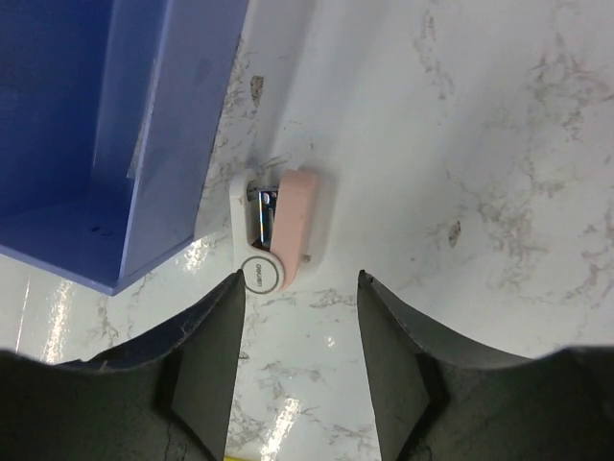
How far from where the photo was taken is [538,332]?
0.200m

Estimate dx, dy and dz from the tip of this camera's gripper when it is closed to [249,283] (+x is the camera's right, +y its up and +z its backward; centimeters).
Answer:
(-2.7, -0.7, -4.8)

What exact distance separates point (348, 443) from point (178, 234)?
0.171 m

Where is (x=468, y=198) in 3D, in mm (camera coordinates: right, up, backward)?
(83, 17, -190)

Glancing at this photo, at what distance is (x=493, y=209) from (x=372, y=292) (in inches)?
4.11

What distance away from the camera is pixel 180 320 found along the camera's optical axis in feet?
0.322

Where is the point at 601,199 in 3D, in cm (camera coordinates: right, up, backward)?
(14.2, 1.5, -17.8)

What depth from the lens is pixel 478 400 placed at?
0.162 feet

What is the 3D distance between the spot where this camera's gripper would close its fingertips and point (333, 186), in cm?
7.2

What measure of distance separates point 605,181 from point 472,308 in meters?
0.088

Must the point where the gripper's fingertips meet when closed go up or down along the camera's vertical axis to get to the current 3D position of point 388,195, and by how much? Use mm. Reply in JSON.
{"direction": "up", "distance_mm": 40}

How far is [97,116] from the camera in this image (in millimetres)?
213

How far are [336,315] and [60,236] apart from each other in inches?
5.89

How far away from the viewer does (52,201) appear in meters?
0.204

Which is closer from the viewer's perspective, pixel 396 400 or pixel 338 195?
pixel 396 400

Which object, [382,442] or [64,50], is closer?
[382,442]

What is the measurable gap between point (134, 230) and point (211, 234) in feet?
0.235

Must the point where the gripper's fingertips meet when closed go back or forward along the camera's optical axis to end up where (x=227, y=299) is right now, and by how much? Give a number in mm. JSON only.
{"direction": "back", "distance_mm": 30}

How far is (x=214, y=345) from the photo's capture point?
0.101 meters

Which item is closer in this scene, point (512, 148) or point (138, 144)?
point (512, 148)

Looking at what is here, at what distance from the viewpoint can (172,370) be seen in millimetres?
70

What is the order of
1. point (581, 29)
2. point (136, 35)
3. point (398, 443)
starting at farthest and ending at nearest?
point (136, 35)
point (581, 29)
point (398, 443)

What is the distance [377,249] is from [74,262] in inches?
5.79

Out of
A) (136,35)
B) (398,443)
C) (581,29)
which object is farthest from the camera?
(136,35)

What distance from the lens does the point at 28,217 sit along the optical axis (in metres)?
0.185

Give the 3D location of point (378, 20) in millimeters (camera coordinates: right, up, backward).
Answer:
(35, 100, -178)

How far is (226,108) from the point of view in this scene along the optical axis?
0.666ft
